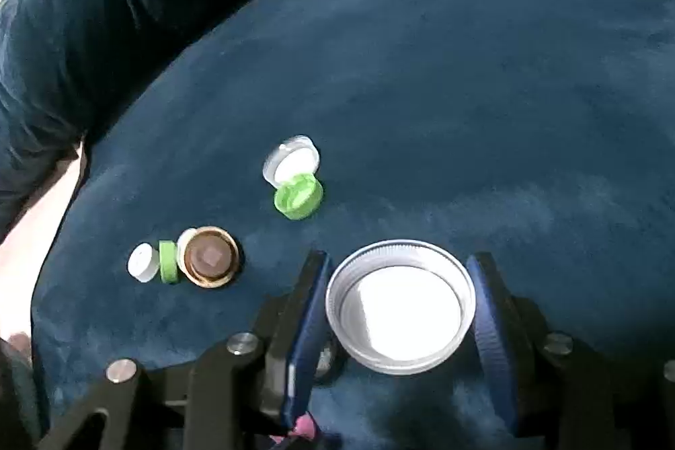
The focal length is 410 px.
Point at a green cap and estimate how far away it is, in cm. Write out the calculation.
Location: (300, 195)
Edge pixels: (282, 213), (316, 179)
Size in pixels = √((316 - 282)² + (213 - 179)²) = 48 px
True size ≈ 3.0 cm
Distance from the camera = focal length × true size / size in pixels = 410 × 3.0 / 48 = 25.6 cm
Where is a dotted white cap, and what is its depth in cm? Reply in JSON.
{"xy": [143, 265], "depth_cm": 28.0}
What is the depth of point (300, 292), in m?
0.100
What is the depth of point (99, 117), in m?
0.526
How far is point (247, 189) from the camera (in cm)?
29.8
